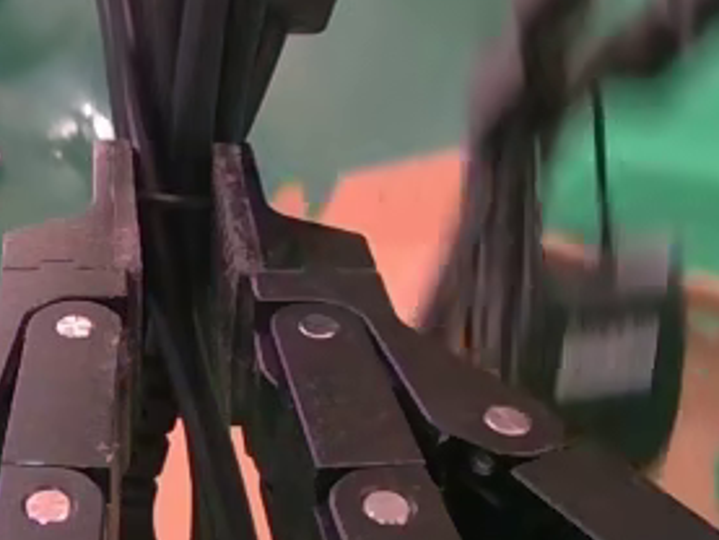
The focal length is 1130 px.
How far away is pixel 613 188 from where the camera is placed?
59.5 centimetres

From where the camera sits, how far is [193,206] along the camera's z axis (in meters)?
0.162

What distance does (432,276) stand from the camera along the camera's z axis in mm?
555

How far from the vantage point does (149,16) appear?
159 mm

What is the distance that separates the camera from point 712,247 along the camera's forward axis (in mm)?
565

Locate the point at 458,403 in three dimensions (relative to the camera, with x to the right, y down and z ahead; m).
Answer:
(0.009, 0.013, 0.118)

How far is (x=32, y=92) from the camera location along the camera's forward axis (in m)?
1.920

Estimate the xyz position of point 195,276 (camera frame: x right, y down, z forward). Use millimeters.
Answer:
(-24, 1, 165)

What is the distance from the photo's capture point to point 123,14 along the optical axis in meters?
0.160

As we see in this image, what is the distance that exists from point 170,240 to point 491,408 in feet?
0.206

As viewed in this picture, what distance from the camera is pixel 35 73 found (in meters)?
1.946

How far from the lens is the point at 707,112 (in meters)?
0.603

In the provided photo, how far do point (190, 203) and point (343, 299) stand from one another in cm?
3.9

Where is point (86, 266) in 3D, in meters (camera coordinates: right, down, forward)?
(-0.032, 0.000, 0.131)
